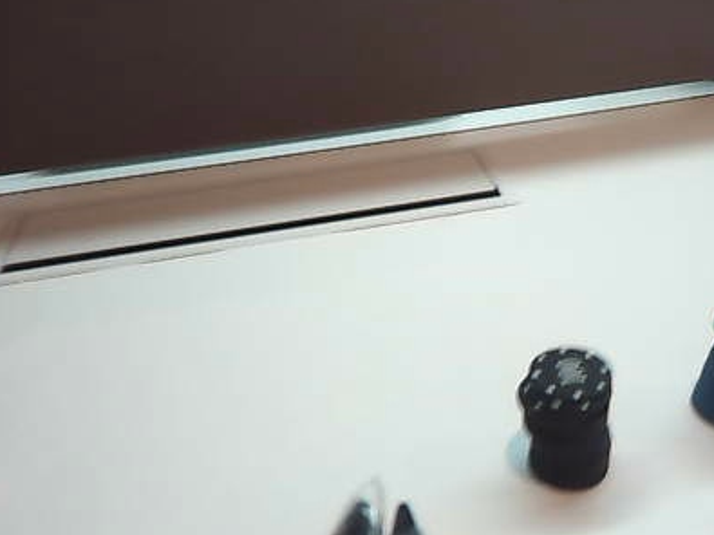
<question>Between the surface at 673,172 and the white table at 190,387, what's the distance? A rough figure will do.</question>
<answer>About 40 centimeters</answer>
<question>How far off is the surface at 6,402 from whoever took this picture? A rough figure will do.</question>
<answer>About 49 centimeters</answer>
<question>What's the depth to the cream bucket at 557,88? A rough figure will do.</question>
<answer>I don't see a cream bucket.</answer>
<question>Which of the surface at 478,275 and the surface at 582,418 is at the front, depth-wise?</question>
<answer>The surface at 582,418</answer>
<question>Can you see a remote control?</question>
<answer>No</answer>
